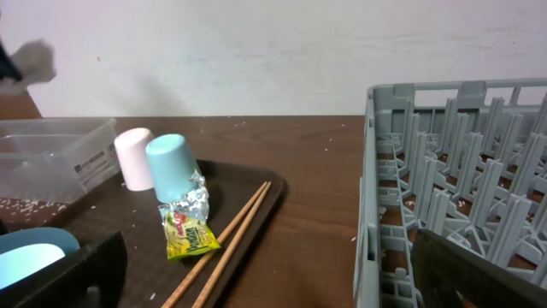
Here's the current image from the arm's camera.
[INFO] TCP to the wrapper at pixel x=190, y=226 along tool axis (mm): 181
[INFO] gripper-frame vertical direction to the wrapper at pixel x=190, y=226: down
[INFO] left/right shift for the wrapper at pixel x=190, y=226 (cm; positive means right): -9.4
